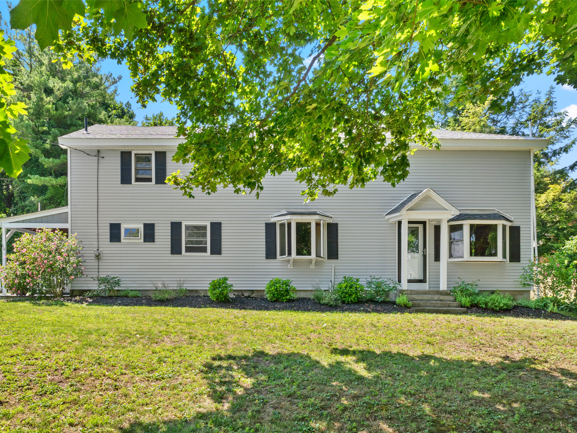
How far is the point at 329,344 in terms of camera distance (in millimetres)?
6352

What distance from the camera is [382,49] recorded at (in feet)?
9.37

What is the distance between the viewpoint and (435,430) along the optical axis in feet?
10.9

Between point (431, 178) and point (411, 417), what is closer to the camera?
point (411, 417)

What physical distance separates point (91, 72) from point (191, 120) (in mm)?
23973

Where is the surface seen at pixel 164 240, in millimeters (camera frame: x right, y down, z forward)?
(-3796, 744, 12050)

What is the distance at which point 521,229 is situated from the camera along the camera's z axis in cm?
1162

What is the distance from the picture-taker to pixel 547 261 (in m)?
10.9

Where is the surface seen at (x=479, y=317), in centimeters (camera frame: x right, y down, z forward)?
(445, 235, 885)

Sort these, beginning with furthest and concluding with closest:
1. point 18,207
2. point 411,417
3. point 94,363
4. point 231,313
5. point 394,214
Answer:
point 18,207 > point 394,214 > point 231,313 > point 94,363 > point 411,417

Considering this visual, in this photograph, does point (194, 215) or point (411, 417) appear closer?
point (411, 417)

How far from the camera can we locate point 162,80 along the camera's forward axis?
20.2 feet

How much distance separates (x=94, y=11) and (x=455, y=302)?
1003cm

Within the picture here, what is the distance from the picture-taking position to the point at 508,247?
11.4 m

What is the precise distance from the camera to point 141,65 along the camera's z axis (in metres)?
6.34

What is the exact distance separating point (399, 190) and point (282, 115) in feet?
25.2

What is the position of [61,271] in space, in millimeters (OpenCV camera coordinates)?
(-6320, 1527, 11049)

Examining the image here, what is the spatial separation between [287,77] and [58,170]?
71.8 ft

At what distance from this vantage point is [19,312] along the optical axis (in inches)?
328

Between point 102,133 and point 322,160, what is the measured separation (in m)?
9.08

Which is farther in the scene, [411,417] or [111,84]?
[111,84]

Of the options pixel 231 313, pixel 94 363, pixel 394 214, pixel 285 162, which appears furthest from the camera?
pixel 394 214

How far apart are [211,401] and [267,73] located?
15.8 ft
